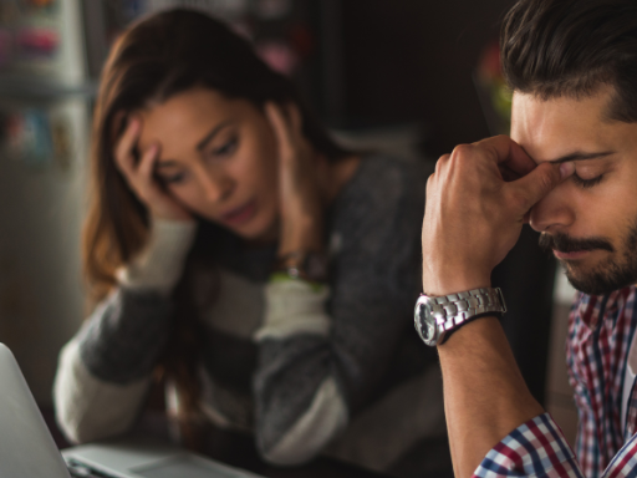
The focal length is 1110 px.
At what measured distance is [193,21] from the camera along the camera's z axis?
1629 millimetres

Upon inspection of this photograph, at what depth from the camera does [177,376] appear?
1700 millimetres

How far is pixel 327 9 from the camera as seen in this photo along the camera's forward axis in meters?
3.33

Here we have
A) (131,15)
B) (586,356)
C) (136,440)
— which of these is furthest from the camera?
(131,15)

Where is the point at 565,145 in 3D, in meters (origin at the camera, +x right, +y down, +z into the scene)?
(0.22, -0.08, 0.98)

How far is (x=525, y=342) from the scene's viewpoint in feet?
4.51

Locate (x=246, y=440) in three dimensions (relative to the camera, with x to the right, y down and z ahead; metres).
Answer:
(-0.09, 0.26, 1.45)

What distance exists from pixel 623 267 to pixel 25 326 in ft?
7.72

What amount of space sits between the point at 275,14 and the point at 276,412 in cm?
181

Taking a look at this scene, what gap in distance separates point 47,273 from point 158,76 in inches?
59.9

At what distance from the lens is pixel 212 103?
158cm

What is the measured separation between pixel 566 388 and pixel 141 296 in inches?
38.8

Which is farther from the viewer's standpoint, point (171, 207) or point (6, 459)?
point (171, 207)

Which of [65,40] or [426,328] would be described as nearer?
[426,328]

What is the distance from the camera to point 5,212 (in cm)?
305

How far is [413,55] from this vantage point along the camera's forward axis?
322 centimetres

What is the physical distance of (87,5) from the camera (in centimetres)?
267

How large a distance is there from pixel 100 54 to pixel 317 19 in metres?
0.80

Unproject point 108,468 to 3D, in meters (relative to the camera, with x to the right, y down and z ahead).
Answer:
(-0.25, 0.27, 1.32)

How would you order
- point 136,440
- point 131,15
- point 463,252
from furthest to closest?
point 131,15 → point 136,440 → point 463,252

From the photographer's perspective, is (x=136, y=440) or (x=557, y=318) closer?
(x=136, y=440)

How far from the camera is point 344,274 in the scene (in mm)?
1526

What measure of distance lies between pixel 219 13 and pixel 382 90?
2.14 ft
